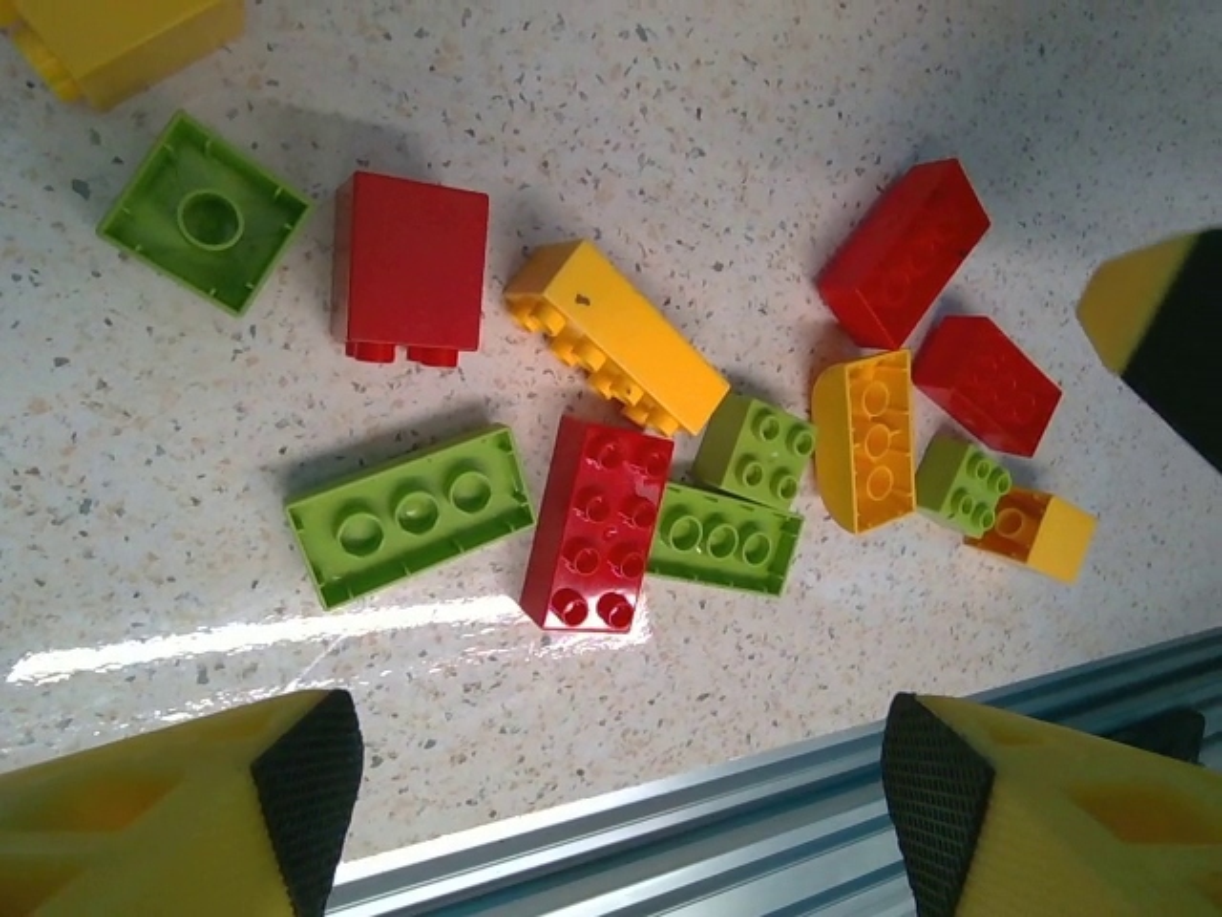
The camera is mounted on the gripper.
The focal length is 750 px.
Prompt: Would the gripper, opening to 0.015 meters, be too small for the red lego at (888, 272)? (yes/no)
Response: yes

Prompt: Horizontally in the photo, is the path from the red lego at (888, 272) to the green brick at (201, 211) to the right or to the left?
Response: left

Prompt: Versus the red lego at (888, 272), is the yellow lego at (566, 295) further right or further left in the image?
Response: left

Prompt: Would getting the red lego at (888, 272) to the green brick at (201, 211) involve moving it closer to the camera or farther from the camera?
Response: closer

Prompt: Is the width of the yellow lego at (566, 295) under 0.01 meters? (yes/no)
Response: no

